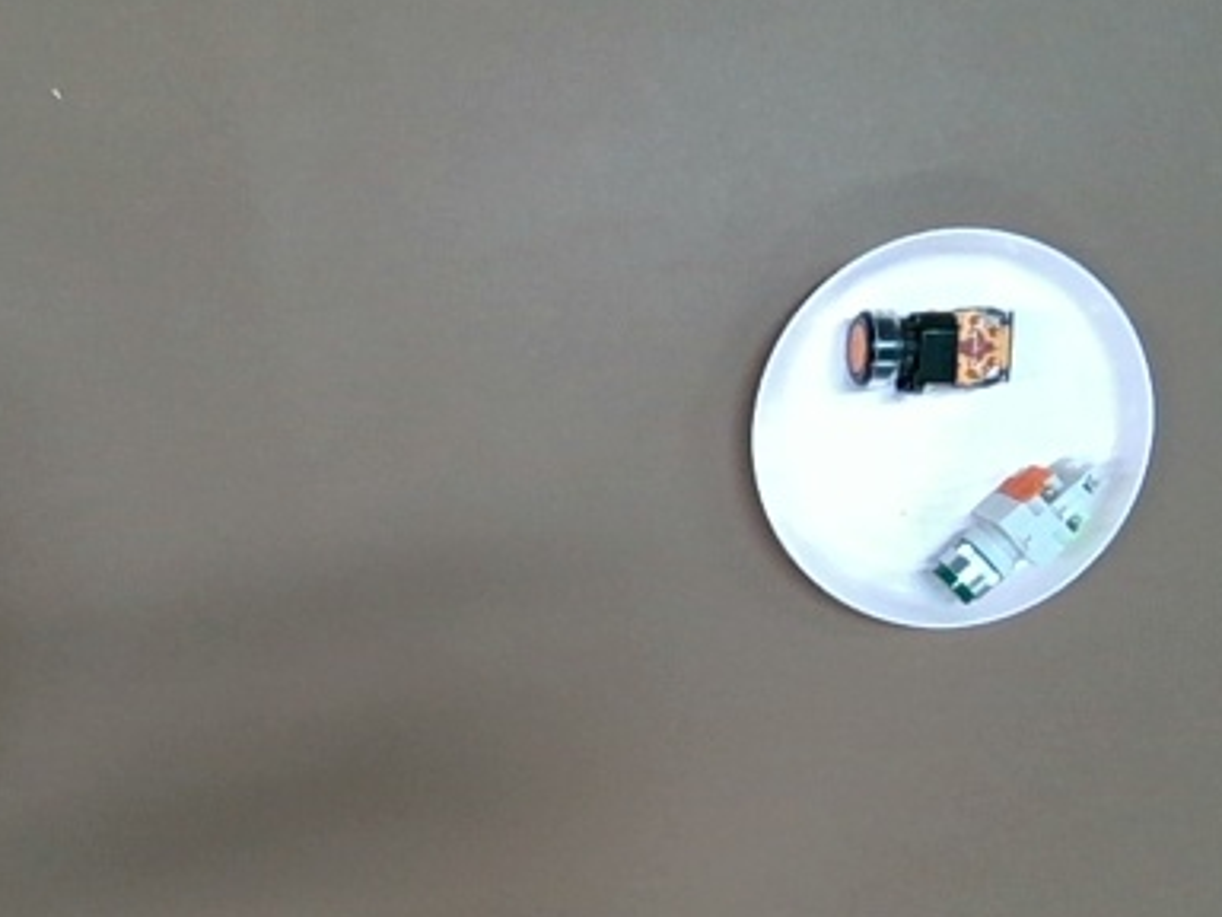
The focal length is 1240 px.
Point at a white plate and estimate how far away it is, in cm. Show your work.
Position in the image: (873, 479)
Endpoints: (752, 428), (1150, 428)
Apparent size = 1150 - 752 = 398 px
Physical size: about 18.5 cm
Distance = focal length * physical size / apparent size = 1240 * 18.5 / 398 = 57.6 cm
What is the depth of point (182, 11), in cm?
56.4
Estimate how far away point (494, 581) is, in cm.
61.0
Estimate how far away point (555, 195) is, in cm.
57.5
